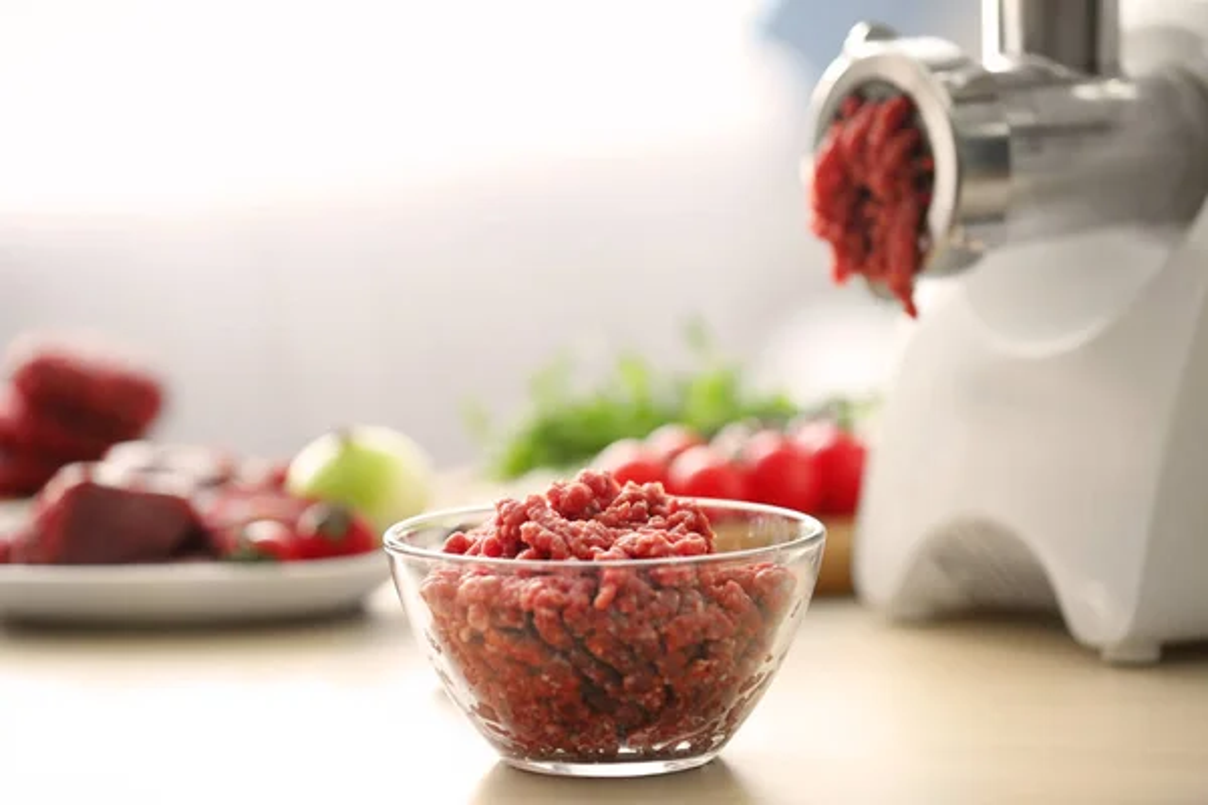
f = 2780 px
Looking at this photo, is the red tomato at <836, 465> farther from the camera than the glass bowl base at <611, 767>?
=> yep
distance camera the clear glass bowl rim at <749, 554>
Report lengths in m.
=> 0.772 meters
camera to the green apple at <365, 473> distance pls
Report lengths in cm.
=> 131.2 centimeters
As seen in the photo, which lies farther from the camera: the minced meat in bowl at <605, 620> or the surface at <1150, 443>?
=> the surface at <1150, 443>
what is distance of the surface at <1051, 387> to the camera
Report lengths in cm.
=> 94.7 centimeters
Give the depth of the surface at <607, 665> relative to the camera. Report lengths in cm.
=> 76.4 centimeters
